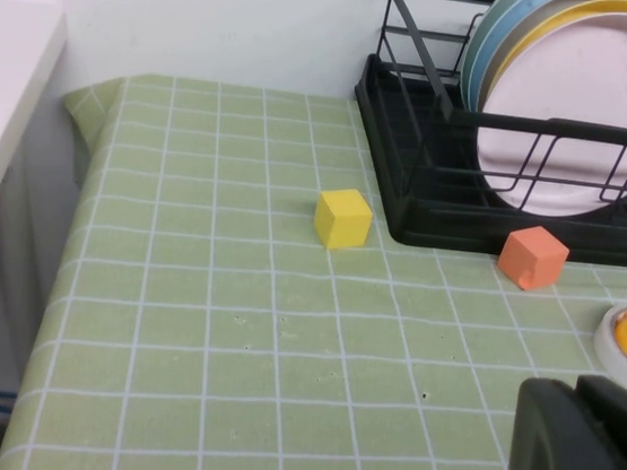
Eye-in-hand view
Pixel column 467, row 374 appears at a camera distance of 0.501 m.
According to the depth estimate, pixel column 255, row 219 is 0.615 m from the camera.
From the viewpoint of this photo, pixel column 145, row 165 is 0.660 m away.
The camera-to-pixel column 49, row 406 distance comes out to 0.428 m.
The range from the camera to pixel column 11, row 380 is 1.252 m.
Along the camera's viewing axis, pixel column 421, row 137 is 0.619 m out.
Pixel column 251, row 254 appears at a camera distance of 0.574 m.
